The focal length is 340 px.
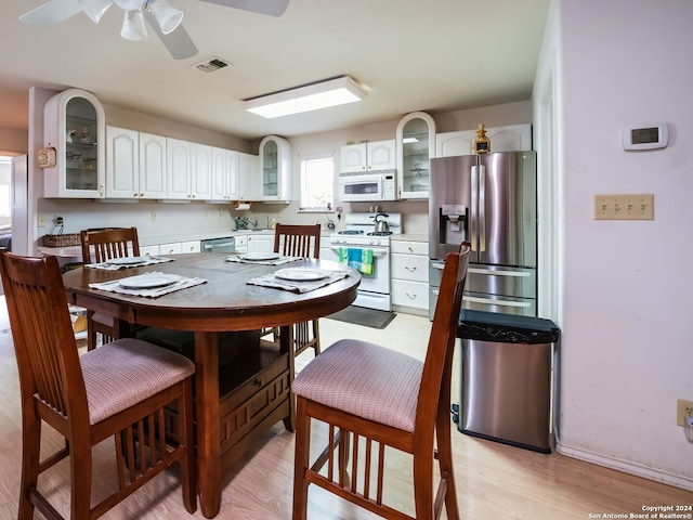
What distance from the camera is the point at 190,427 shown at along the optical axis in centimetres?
131

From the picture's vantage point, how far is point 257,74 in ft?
9.45

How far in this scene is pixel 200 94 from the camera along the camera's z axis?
3383mm

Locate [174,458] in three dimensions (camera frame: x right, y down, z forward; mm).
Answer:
(-630, 729, 1258)

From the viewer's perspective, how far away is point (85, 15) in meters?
2.05

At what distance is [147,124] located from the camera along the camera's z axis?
13.4 ft

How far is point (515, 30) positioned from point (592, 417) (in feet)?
7.75

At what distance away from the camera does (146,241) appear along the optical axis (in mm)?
3871

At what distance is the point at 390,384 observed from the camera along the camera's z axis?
1095mm

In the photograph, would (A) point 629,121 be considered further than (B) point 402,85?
No

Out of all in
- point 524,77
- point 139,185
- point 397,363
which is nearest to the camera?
point 397,363

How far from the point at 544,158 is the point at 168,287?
2923 mm

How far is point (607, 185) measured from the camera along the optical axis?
151 centimetres

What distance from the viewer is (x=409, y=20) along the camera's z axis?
84.5 inches

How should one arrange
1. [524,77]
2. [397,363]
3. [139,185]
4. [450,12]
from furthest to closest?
[139,185] > [524,77] > [450,12] > [397,363]

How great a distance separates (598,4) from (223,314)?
2007mm

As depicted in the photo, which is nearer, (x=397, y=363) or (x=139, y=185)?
(x=397, y=363)

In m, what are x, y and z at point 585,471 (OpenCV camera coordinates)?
(1.06, 0.94, 1.52)

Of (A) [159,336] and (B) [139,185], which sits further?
(B) [139,185]

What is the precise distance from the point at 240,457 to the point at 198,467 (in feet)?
0.98

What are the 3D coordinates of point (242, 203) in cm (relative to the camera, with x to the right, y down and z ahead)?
(-160, -87, 524)

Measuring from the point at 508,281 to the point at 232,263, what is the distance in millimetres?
2382

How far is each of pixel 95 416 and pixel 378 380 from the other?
2.82 feet
